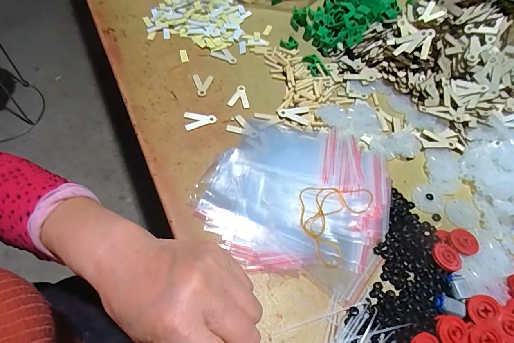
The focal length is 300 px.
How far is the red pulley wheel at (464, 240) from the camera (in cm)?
35.8
